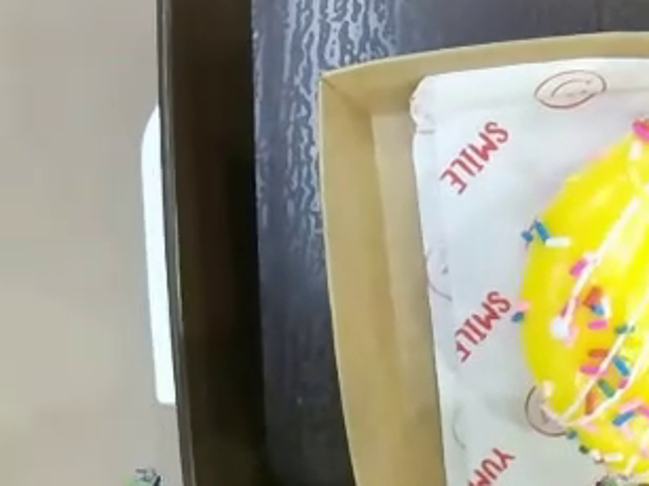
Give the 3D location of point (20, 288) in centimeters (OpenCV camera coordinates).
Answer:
(-18.7, 2.5, 44.3)

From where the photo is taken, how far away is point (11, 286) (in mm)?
444

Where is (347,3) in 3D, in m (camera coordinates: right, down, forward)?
(0.012, -0.126, 0.388)

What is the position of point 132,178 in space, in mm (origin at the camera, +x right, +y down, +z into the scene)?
(-109, -38, 426)

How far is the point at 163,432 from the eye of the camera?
0.442 meters

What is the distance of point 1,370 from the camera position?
451 millimetres

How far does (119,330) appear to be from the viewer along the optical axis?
43.8cm

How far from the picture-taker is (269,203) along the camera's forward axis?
1.322 feet

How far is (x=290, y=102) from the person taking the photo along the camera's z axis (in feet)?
1.301

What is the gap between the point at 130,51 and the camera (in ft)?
1.374

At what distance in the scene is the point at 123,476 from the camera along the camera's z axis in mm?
449

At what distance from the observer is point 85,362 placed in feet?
1.453
